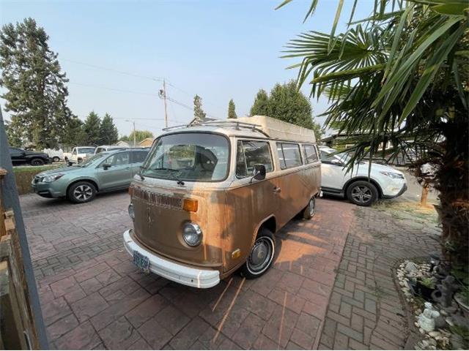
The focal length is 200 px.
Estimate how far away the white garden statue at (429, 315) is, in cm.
217.4
